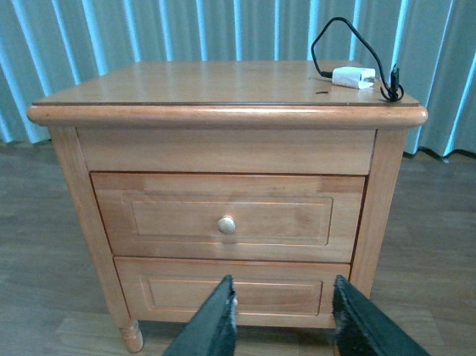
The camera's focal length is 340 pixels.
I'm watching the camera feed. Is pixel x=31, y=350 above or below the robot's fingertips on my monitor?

Below.

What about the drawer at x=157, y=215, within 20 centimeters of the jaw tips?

No.

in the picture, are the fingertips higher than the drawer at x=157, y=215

No.

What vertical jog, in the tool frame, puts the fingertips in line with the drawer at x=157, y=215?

18.4 centimeters down.

